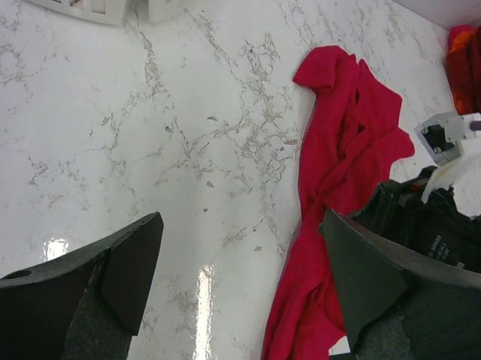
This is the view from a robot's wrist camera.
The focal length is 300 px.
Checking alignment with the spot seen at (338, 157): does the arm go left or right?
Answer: The side of the gripper that the spot seen at (338, 157) is on is the right.
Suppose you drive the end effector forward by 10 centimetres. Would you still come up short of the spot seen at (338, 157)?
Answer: Yep
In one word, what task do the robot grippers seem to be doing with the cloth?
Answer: Folding
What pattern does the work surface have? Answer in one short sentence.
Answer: It has a marble-like pattern with grey veins and specks.
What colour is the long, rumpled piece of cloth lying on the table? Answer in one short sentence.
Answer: The cloth is deep red.
